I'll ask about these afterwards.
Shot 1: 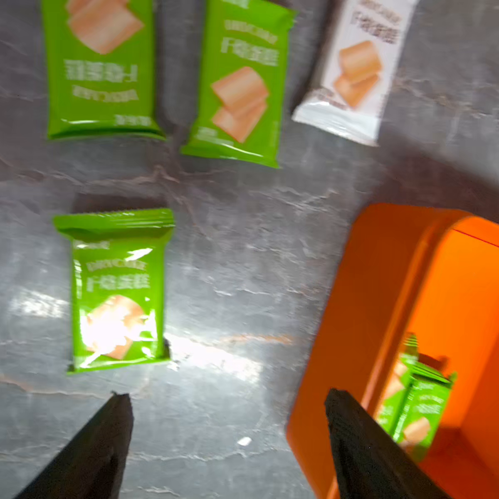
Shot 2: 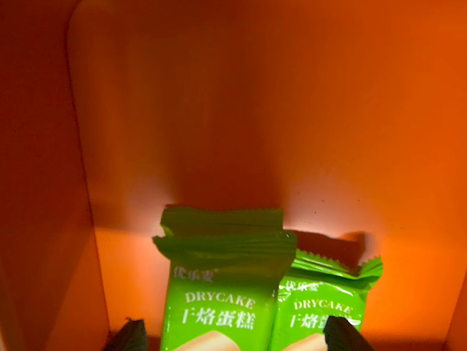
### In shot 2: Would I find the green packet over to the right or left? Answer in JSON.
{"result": "right"}

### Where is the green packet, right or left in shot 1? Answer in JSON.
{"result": "left"}

